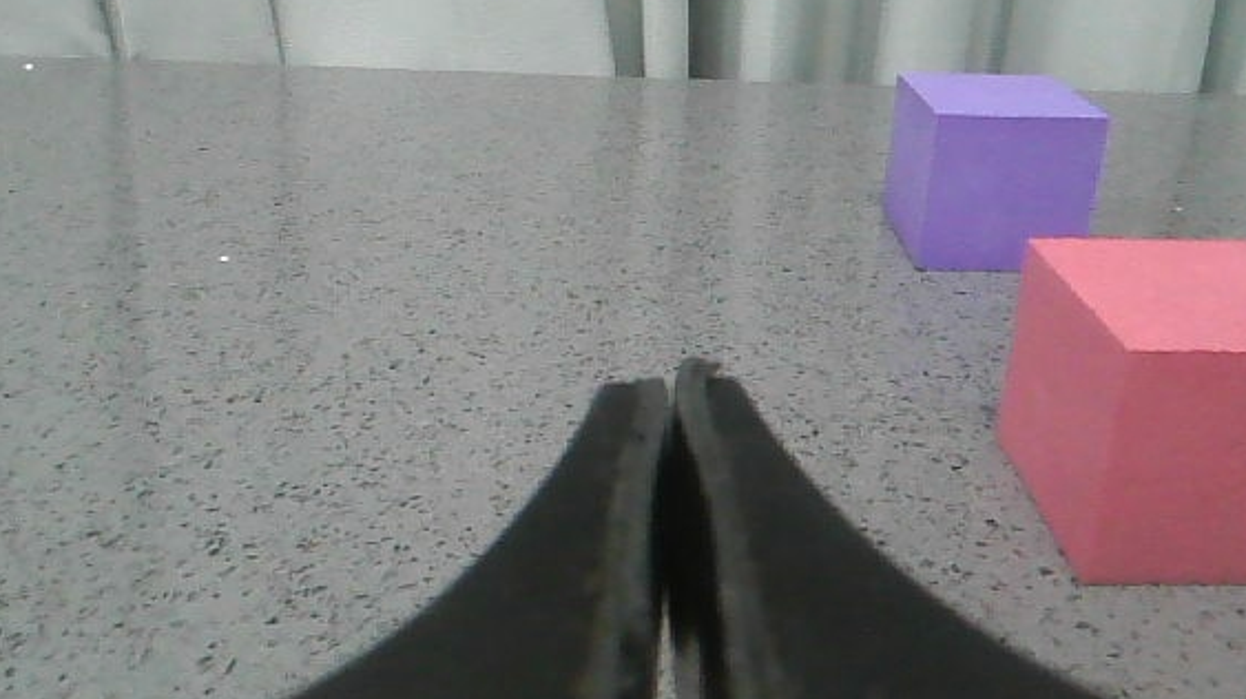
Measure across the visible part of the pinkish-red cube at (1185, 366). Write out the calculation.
Actual span ≈ 8.1 cm
Endpoints: (1185, 242), (1185, 582)
Span in the image = 582 - 242 = 340 px
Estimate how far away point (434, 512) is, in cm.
26.0
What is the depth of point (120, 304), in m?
0.36
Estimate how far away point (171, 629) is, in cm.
22.3
